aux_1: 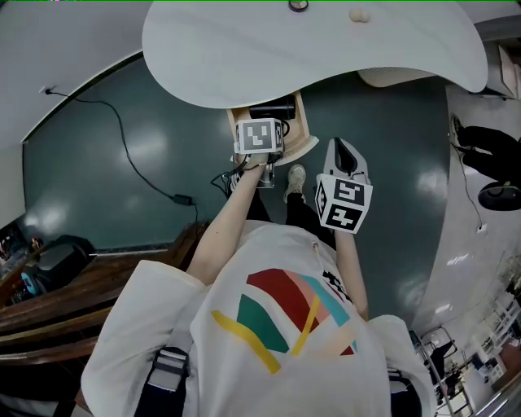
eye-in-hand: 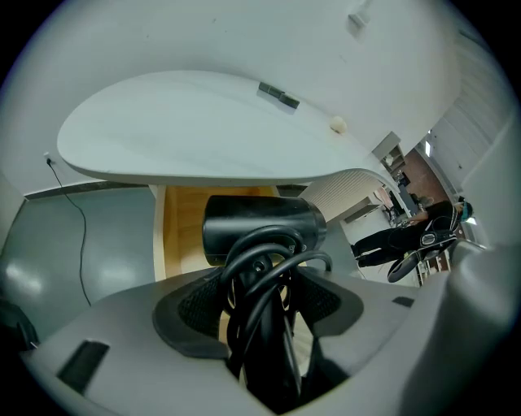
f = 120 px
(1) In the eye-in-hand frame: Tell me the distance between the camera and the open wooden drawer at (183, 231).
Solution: About 9.3 in.
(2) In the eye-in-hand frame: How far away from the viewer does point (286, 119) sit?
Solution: I'd estimate 5.9 in.
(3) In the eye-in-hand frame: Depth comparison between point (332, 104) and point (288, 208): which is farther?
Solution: It's point (332, 104).
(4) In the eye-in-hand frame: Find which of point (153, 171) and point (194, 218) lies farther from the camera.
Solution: Point (194, 218) is farther.
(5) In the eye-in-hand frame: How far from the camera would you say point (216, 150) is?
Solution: The camera is 2.5 in from point (216, 150).
